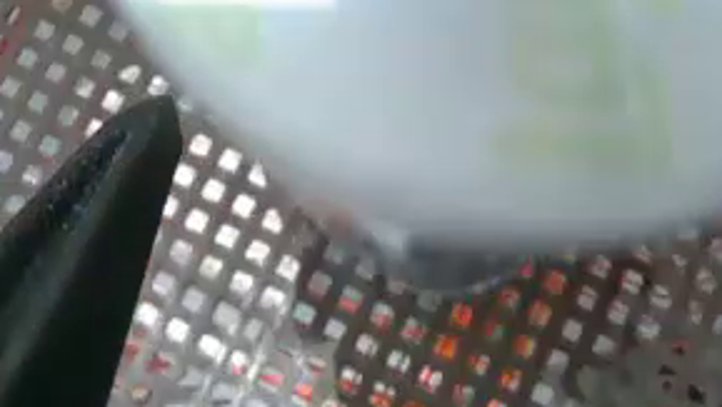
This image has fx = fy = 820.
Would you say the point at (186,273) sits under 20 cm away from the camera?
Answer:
No.
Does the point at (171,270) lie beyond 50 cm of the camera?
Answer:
No.
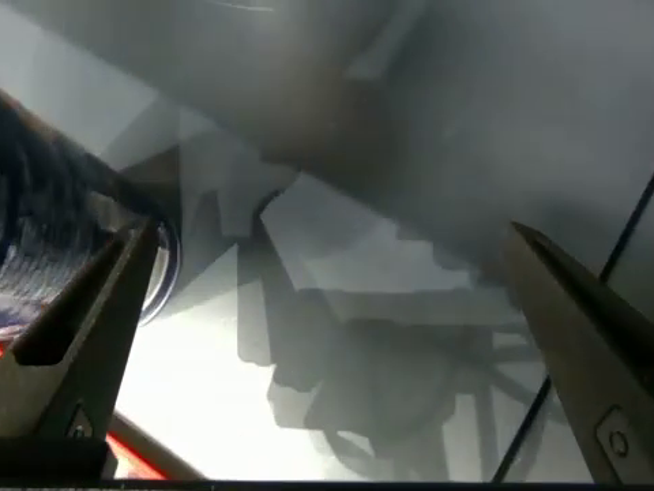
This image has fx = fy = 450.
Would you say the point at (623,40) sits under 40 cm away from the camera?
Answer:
Yes.
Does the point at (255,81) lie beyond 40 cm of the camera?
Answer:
No.
